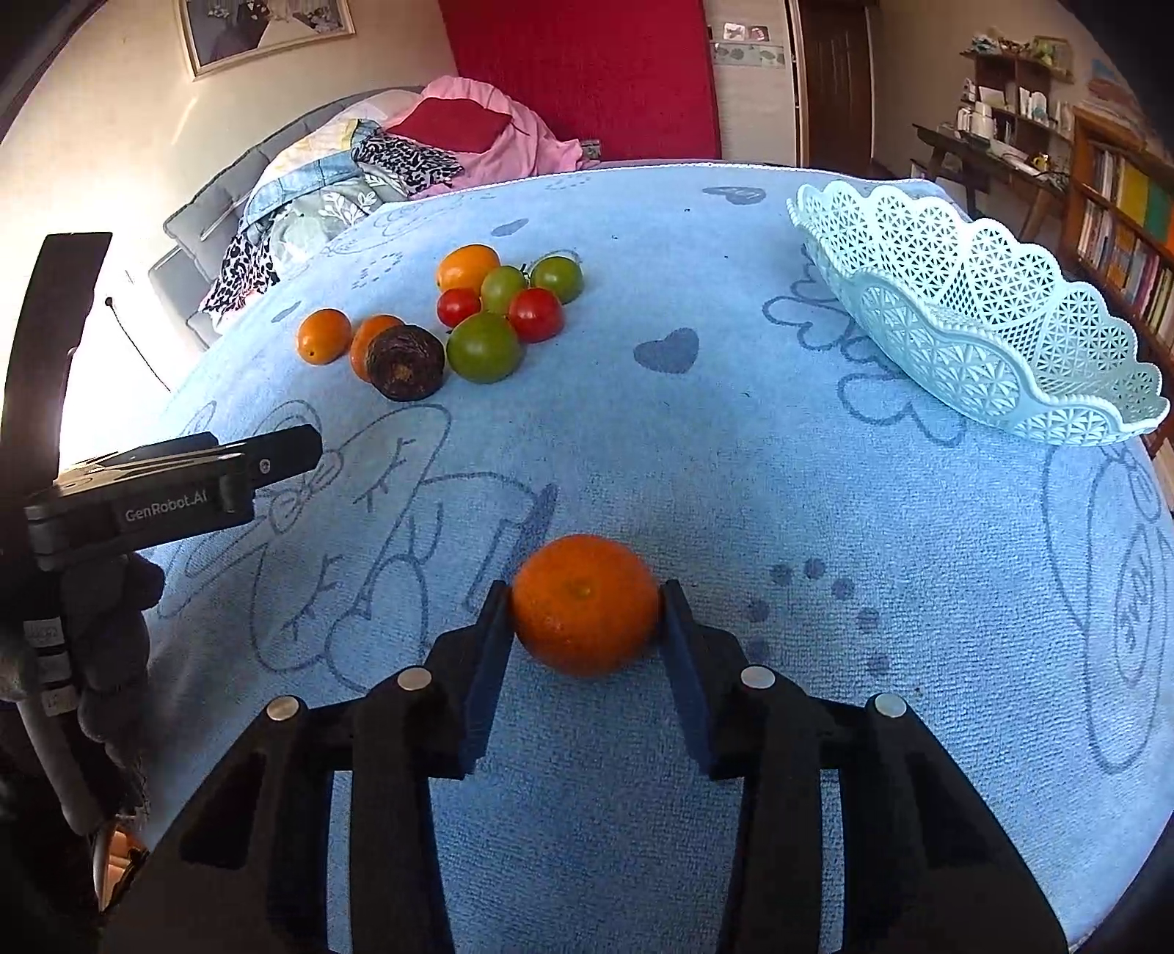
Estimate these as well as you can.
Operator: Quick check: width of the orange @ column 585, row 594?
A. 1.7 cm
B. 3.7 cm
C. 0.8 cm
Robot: B
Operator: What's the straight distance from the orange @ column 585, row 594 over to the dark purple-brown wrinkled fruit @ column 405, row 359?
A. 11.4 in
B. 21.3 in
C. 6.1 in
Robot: C
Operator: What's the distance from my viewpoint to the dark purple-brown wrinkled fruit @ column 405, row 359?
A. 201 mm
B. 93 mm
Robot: A
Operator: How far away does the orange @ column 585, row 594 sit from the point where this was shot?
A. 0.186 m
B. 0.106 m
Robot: B
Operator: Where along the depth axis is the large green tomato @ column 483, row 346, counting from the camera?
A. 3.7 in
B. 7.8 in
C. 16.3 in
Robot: B
